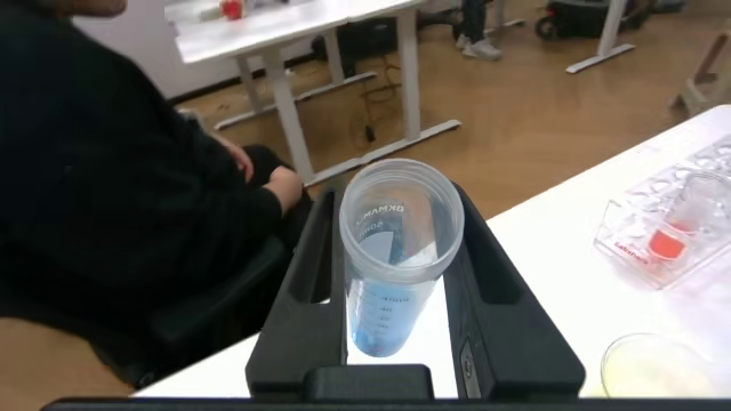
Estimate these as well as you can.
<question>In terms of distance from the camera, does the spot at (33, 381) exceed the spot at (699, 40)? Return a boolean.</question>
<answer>false</answer>
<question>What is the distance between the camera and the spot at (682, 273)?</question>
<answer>1.3 feet</answer>
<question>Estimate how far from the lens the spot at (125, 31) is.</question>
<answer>8.4 feet</answer>
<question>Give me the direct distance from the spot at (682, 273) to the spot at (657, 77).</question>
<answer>7.8 feet</answer>
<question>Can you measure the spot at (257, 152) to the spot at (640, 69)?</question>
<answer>7.9 feet</answer>
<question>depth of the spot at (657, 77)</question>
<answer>7.0 feet</answer>
